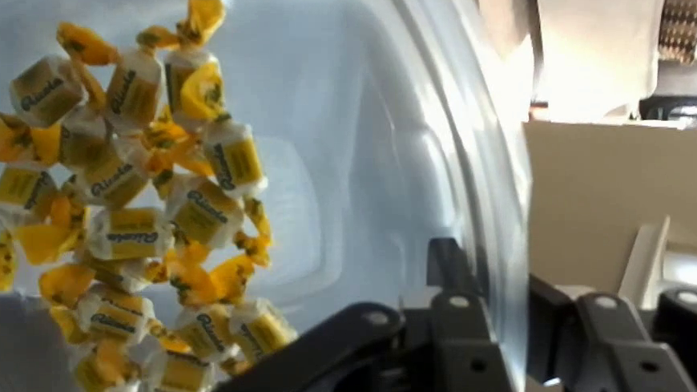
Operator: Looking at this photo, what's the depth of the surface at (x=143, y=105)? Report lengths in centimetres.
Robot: 17.3 cm.
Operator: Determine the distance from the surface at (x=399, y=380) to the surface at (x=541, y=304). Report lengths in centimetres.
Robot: 3.7 cm.
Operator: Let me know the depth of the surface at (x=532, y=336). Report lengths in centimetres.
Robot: 11.7 cm.
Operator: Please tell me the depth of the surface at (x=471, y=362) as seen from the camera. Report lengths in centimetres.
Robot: 9.7 cm.
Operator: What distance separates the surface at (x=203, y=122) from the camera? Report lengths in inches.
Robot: 6.8 in.
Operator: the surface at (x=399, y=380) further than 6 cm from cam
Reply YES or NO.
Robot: YES.
